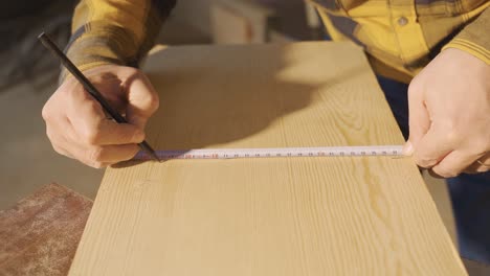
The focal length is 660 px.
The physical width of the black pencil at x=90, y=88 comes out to 0.7cm.
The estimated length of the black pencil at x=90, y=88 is 15.6cm.
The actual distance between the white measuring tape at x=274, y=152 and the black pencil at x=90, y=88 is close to 18.8cm.
